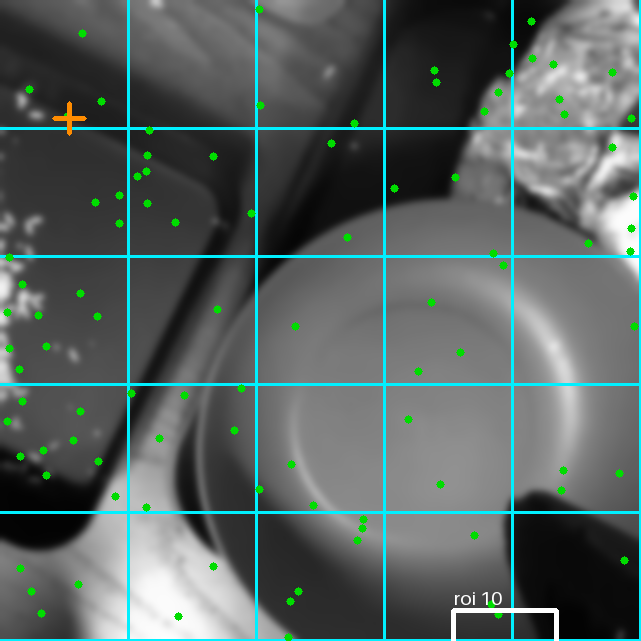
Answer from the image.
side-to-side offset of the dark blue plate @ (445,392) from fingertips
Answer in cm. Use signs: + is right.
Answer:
10.1
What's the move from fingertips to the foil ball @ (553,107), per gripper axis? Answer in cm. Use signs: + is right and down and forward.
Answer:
[13.0, -4.8, 18.1]
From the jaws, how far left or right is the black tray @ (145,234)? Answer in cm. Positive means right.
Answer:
-4.3
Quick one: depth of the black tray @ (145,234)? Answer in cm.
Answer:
27.4
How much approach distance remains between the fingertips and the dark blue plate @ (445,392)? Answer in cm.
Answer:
16.4
